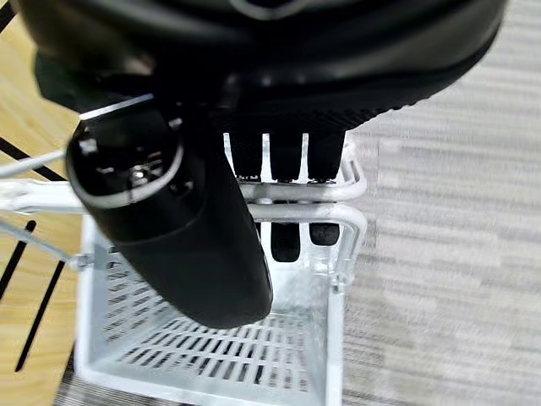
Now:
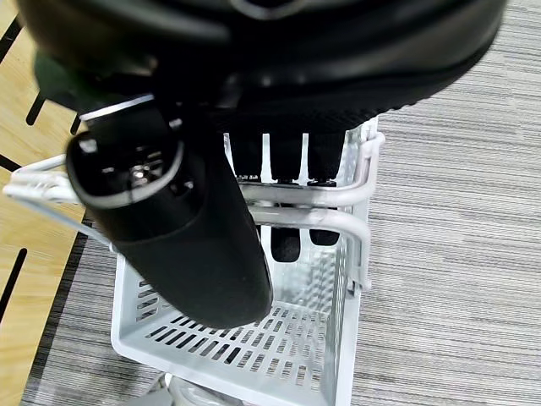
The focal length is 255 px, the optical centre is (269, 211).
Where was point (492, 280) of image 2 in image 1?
out of view
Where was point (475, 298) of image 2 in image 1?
[523, 324]
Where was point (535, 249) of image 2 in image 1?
out of view
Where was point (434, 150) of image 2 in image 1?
[477, 163]
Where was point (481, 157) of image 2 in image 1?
[528, 172]
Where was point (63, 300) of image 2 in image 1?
hidden
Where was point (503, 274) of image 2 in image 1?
out of view
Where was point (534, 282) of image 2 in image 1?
out of view
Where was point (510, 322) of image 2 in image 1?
out of view
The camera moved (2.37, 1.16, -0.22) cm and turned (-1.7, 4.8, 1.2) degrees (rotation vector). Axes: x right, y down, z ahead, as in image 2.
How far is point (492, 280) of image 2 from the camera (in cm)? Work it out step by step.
In image 1: out of view, so can't triangulate
Depth ≈ 55.8 cm
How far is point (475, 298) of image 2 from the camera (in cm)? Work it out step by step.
In image 1: (523, 324)
Lens distortion: small
Corrected for the turn = (523, 324) rotated by (1.7, -4.8, -1.2) degrees = (483, 302)
Parallax in x = 483 - 475 = 8 px, too small to triangulate
Depth ≈ 54.9 cm
